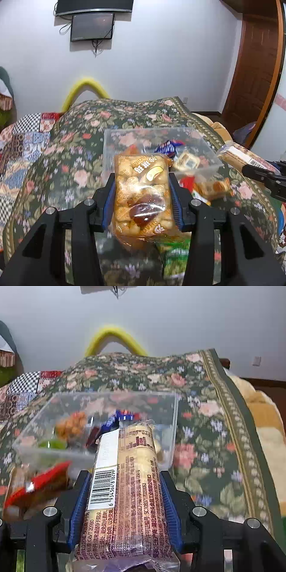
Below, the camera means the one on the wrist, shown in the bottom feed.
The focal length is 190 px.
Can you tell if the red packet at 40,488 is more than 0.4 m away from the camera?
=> no
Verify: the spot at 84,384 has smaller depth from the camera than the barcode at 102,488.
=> no
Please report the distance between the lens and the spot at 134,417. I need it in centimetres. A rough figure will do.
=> Maybe 30 cm.
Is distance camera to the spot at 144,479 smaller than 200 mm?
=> yes
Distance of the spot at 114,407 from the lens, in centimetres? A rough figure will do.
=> It's 37 cm away.
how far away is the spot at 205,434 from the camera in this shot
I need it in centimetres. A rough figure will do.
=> 33 cm or so.
